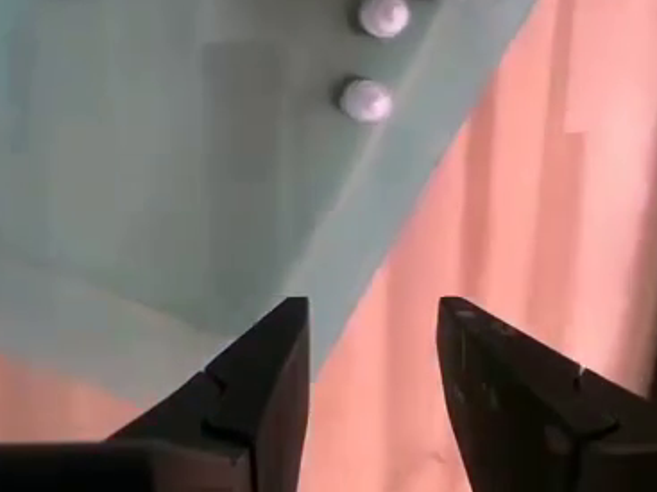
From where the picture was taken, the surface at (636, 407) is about 66 millimetres away.
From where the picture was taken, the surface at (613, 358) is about 400 millimetres away.
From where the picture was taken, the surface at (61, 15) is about 248 millimetres away.
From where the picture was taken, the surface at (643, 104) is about 330 millimetres away.
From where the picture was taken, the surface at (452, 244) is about 337 millimetres away.
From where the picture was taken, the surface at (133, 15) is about 254 millimetres away.
